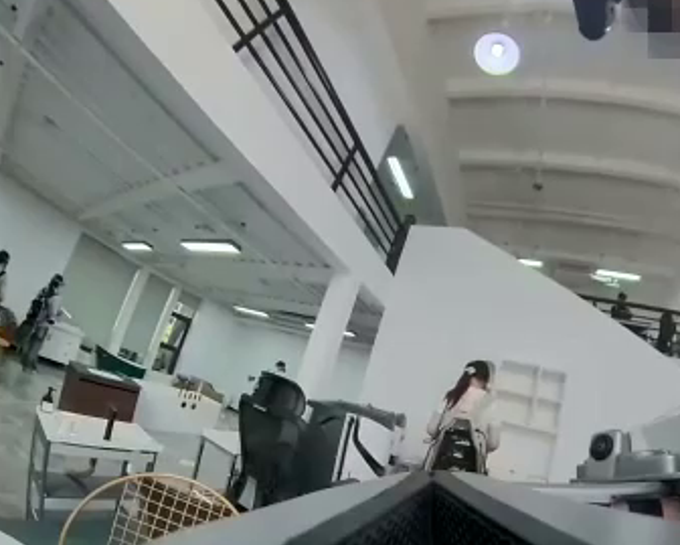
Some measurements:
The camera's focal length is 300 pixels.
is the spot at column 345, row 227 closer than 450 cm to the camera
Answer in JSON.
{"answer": true}
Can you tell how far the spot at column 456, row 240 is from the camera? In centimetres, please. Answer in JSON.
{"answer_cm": 391.4}
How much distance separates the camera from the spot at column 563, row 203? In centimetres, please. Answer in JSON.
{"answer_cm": 515.0}
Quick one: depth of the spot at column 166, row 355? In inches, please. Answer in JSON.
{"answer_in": 273.0}
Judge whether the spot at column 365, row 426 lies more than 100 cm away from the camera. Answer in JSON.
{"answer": true}
